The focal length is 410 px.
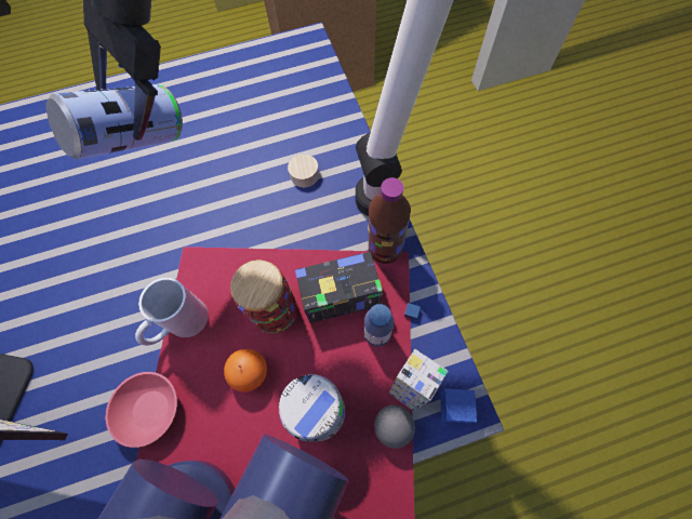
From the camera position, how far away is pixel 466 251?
5.121ft

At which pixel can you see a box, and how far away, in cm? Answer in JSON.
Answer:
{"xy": [338, 287], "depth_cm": 61.9}

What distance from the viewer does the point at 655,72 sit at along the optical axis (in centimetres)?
188.2

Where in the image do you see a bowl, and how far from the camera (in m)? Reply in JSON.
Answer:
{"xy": [141, 409], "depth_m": 0.626}

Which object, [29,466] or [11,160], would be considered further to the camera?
[11,160]

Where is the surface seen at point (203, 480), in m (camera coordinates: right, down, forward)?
(-0.192, 0.298, 0.556)

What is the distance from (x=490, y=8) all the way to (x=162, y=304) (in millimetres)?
2225

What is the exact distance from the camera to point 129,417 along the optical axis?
2.031ft

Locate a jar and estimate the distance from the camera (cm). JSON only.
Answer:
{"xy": [311, 409], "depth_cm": 50.9}

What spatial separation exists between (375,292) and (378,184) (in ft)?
0.576

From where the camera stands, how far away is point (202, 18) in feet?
7.050

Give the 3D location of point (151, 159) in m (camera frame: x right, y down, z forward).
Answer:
(-0.387, -0.200, 0.824)

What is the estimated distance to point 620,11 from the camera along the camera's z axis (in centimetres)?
205.3

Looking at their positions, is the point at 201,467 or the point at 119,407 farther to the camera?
the point at 119,407

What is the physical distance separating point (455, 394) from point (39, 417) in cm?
62.9

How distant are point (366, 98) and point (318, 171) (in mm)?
1250

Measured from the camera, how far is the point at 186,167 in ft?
2.668

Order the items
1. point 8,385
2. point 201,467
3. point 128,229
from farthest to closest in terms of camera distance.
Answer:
point 128,229 → point 8,385 → point 201,467

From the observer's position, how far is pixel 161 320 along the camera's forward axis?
58.4 cm

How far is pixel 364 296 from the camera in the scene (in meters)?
0.619

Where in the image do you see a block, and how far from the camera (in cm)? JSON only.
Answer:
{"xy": [458, 406], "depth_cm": 57.7}
